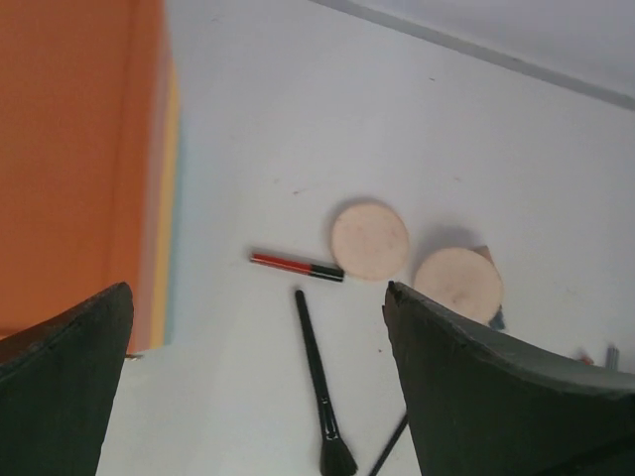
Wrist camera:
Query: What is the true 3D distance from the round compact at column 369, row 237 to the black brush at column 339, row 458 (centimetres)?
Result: 23.0 centimetres
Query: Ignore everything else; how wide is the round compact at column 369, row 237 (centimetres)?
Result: 8.9 centimetres
